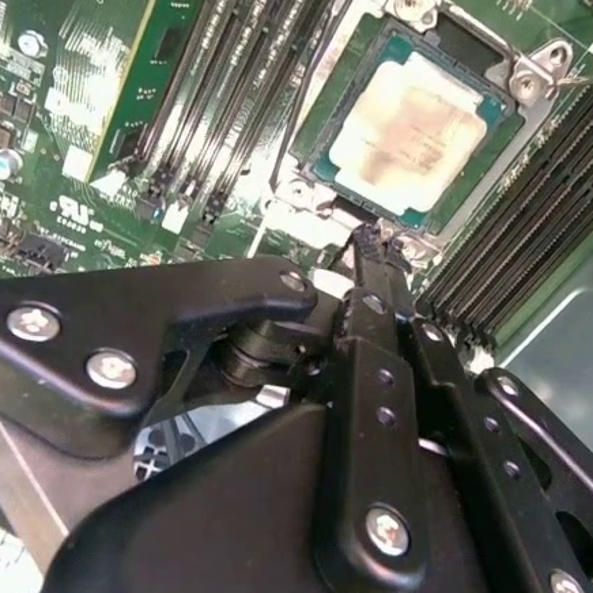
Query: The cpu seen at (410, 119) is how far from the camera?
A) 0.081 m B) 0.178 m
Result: B)
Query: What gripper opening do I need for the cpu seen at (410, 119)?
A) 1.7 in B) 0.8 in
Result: A)
